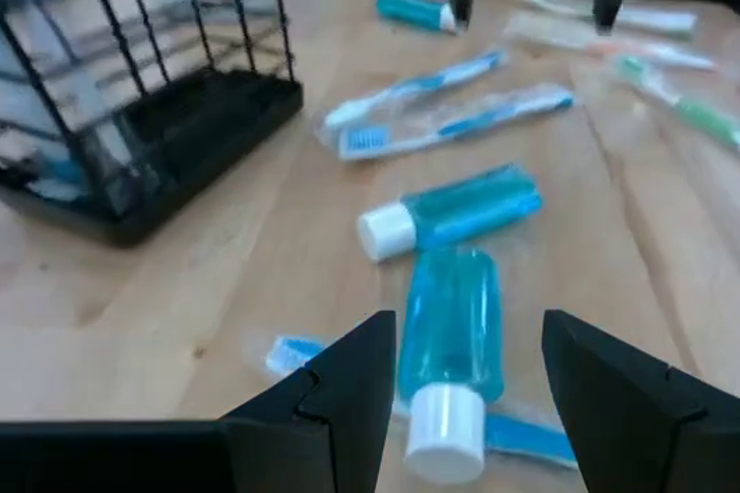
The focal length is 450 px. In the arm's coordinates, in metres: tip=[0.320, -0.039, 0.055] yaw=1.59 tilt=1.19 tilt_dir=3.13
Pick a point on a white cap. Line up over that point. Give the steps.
White cap: pixel (445, 443)
Where the gripper would land: (449, 405)
Gap right in the picture ≈ -0.002 m
Gap up in the picture ≈ -0.013 m
Picture right, in the arm's axes = (cos(yaw), sin(yaw)) = (cos(1.59), sin(1.59)) = (-0.019, 1.000)
Picture up, in the arm's axes = (-sin(yaw), cos(yaw)) = (-1.000, -0.019)
Move = gap right * picture right + gap up * picture up = -0.002 * (-0.019, 1.000) + (-0.013) * (-1.000, -0.019) = (0.013, -0.002) m
Target = tip + move = (0.320, -0.039) + (0.013, -0.002) = (0.333, -0.041) m
Length of the move = sqrt(0.013^2 + (-0.002)^2) = 0.013 m
Lined up already (within 0.02 m)? 0.013 < 0.02, so yes
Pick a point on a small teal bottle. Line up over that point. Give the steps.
Small teal bottle: pixel (445, 215)
Where the gripper would land: (449, 405)
Gap right in the picture ≈ 0.002 m
Gap up in the picture ≈ 0.097 m
Picture right, in the arm's axes = (cos(yaw), sin(yaw)) = (cos(1.59), sin(1.59)) = (-0.019, 1.000)
Picture up, in the arm's axes = (-sin(yaw), cos(yaw)) = (-1.000, -0.019)
Move = gap right * picture right + gap up * picture up = 0.002 * (-0.019, 1.000) + 0.097 * (-1.000, -0.019) = (-0.097, 0.000) m
Target = tip + move = (0.320, -0.039) + (-0.097, 0.000) = (0.223, -0.039) m
Length of the move = sqrt((-0.097)^2 + 0.000^2) = 0.097 m
Lined up already (within 0.02 m)? 0.097 >= 0.02, so no
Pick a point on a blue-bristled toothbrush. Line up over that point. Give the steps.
Blue-bristled toothbrush: pixel (368, 142)
Where the gripper would land: (449, 405)
Gap right in the picture ≈ -0.041 m
Gap up in the picture ≈ 0.167 m
Picture right, in the arm's axes = (cos(yaw), sin(yaw)) = (cos(1.59), sin(1.59)) = (-0.019, 1.000)
Picture up, in the arm's axes = (-sin(yaw), cos(yaw)) = (-1.000, -0.019)
Move = gap right * picture right + gap up * picture up = -0.041 * (-0.019, 1.000) + 0.167 * (-1.000, -0.019) = (-0.166, -0.044) m
Target = tip + move = (0.320, -0.039) + (-0.166, -0.044) = (0.154, -0.083) m
Length of the move = sqrt((-0.166)^2 + (-0.044)^2) = 0.172 m
Lined up already (within 0.02 m)? 0.172 >= 0.02, so no
